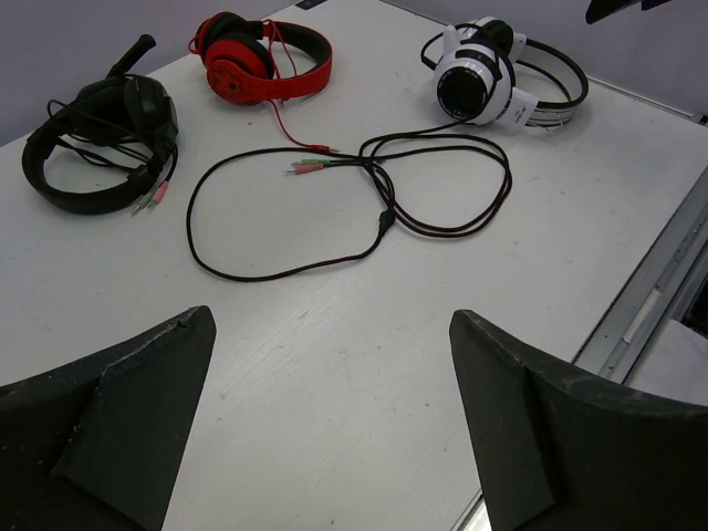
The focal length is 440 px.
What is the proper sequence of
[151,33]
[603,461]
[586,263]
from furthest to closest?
1. [151,33]
2. [586,263]
3. [603,461]

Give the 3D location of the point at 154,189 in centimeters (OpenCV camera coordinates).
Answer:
(-23.0, -9.6, 51.9)

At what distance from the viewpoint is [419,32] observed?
711 mm

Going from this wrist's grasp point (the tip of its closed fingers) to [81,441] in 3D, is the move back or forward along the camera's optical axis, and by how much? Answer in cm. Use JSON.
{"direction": "back", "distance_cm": 7.1}

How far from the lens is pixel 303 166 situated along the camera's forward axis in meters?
0.529

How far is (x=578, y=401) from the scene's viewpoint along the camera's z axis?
7.0 cm

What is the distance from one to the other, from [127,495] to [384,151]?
1.656 ft

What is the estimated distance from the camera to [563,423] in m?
0.072

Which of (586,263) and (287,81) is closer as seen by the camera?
(586,263)

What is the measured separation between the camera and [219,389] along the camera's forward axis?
379 millimetres

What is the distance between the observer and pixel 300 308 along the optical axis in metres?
0.423

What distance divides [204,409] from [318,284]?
6.13 inches

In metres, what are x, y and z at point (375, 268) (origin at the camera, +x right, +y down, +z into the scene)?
(0.031, -0.001, 0.447)

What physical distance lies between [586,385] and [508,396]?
19 mm

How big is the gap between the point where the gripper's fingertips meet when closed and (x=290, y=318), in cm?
27.4

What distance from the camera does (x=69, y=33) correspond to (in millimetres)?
571

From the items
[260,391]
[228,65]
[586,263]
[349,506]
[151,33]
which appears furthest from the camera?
[151,33]

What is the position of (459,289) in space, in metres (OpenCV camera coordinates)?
(0.113, 0.019, 0.430)

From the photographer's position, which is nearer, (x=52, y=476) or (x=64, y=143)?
(x=52, y=476)

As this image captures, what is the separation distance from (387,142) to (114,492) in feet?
1.717

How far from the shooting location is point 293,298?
43.0cm

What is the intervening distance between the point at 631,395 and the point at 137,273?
0.462m

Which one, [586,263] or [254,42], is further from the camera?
[254,42]

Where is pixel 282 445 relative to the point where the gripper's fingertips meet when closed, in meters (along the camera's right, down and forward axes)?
(-0.046, 0.126, 0.202)

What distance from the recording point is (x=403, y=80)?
2.084ft

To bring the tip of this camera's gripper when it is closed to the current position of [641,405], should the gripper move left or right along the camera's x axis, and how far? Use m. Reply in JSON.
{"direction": "right", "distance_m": 0.050}

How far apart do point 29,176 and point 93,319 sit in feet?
0.657
